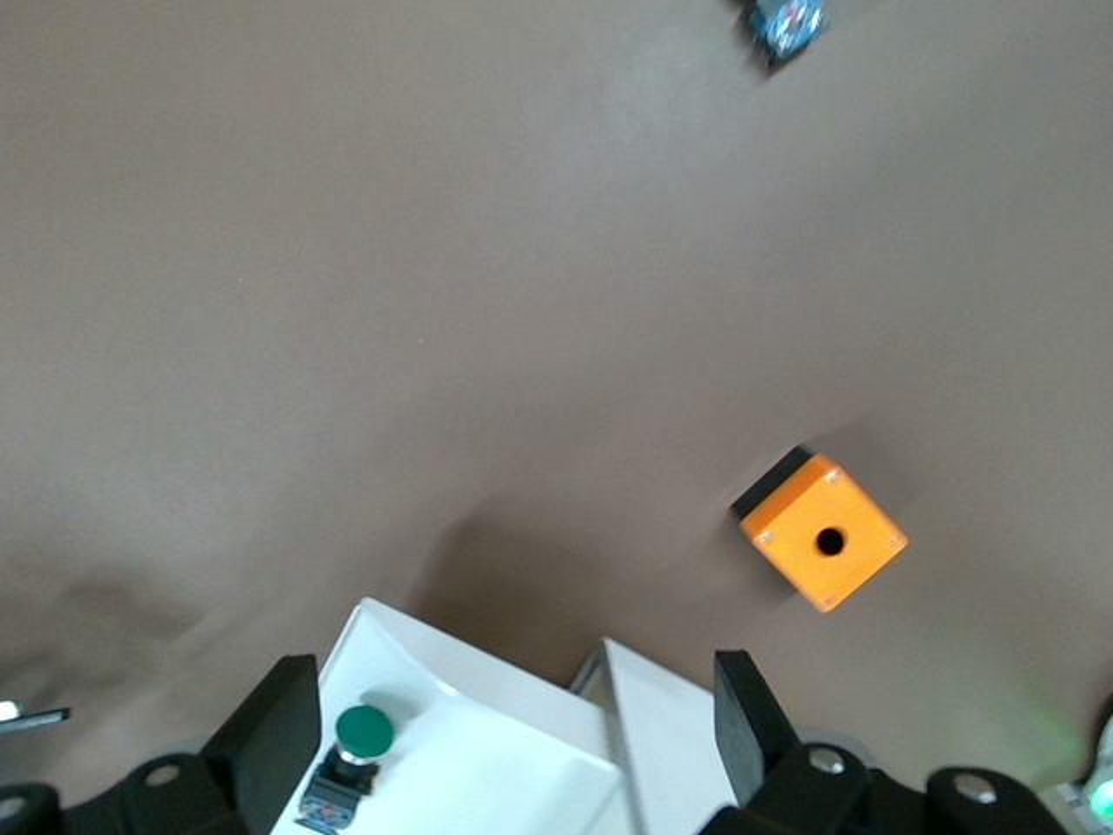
If a gripper carried one of them right in front of its camera, which would leave less of the scene visible, the orange box seen at (813, 522) or the green-capped button seen at (366, 731)?
the orange box
With only a small cloth at hand, which would be easier to cover completely, the orange box seen at (813, 522) or the green-capped button seen at (366, 731)?
the green-capped button
Pushing it toward the image centre, which direction does the green-capped button seen at (366, 731) go: right or left?
right
